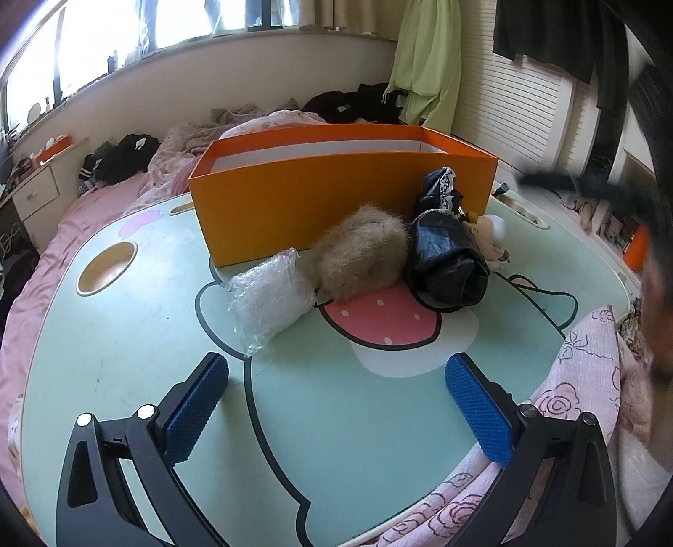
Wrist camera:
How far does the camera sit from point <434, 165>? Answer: ~0.170 m
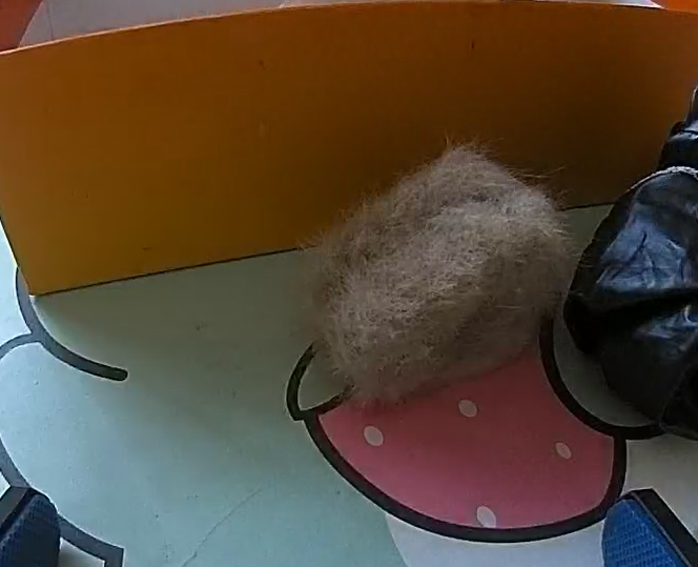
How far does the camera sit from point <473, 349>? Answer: ~0.138 m
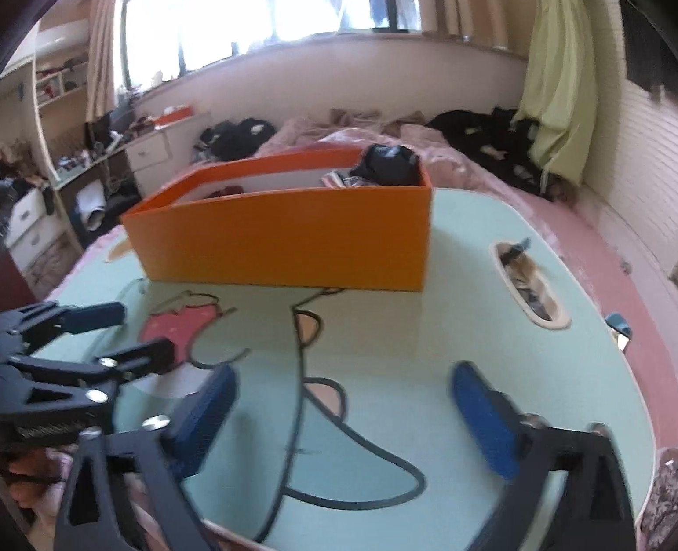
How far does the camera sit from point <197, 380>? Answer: ~0.134 m
